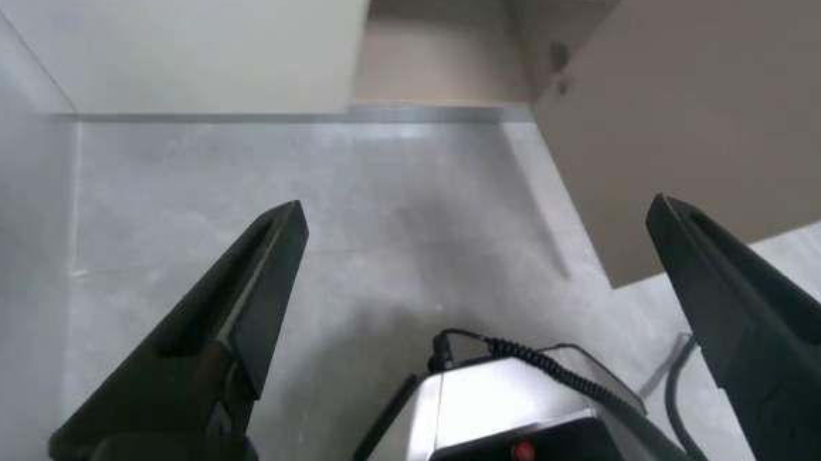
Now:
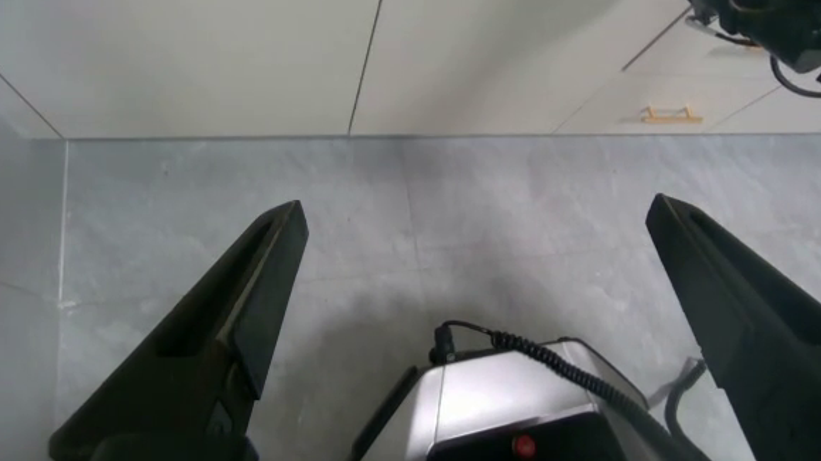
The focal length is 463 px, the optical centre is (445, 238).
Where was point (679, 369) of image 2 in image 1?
[672, 344]
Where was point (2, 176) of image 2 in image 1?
[21, 144]
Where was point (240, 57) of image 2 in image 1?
[244, 30]
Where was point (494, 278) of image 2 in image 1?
[487, 254]
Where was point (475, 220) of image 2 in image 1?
[469, 200]
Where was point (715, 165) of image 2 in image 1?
hidden
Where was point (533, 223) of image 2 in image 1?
[525, 203]
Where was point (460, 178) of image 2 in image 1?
[453, 159]
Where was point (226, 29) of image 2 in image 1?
[231, 1]
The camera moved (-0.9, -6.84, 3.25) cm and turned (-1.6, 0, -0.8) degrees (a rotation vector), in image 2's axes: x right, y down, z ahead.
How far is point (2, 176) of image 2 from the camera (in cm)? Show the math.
Same point in image 1: (21, 144)
Lens distortion: too large to triangulate
Depth by eye ≈ 54.3 cm
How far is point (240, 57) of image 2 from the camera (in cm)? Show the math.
Same point in image 1: (244, 30)
Lens distortion: small
Corrected for the turn = (244, 30) rotated by (1.6, 0, 0.8) degrees = (244, 11)
Shift in y = 11 - 57 = -46 px
Pixels from centre = 11 - 238 = -227 px
Depth = (focal length * move down - pixels from centre * move ahead) / shift = (463 * (-6.84) - (-227) * 3.25) / (-46) = (-3166.92 - (-737.75)) / (-46) = -2429.17 / (-46) = 52.8 cm
